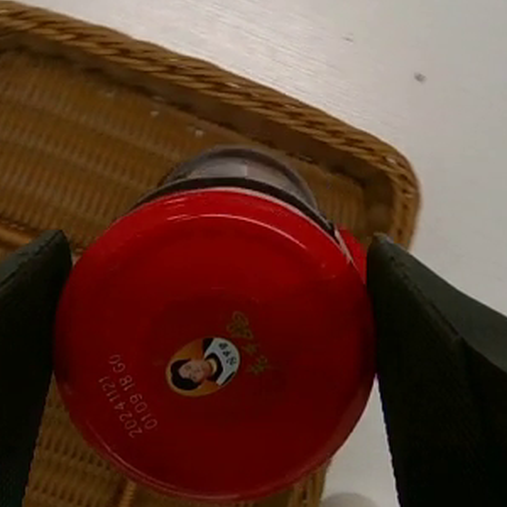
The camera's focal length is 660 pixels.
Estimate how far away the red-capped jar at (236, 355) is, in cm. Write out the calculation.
Actual size ≈ 6.4 cm
Edge pixels: (118, 222), (327, 459)
Size in pixels = √((327 - 118)² + (459 - 222)²) = 316 px
Distance = focal length · actual size / size in pixels = 660 · 6.4 / 316 = 13.4 cm
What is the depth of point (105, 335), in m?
0.128
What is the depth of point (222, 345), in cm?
12.8
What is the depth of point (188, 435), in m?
0.132
